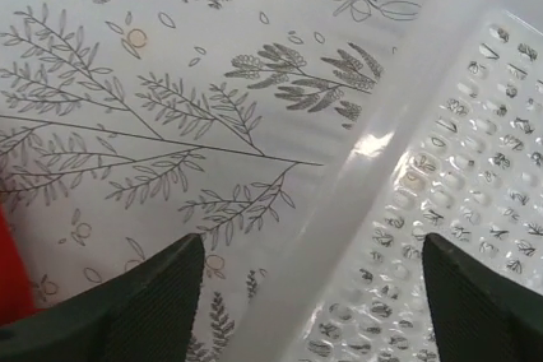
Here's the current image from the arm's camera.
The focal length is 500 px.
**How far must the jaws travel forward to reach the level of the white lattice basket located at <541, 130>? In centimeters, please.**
8.9

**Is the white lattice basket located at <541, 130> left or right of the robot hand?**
right

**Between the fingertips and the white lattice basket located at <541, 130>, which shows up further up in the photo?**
the white lattice basket located at <541, 130>

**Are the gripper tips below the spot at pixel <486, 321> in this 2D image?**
no

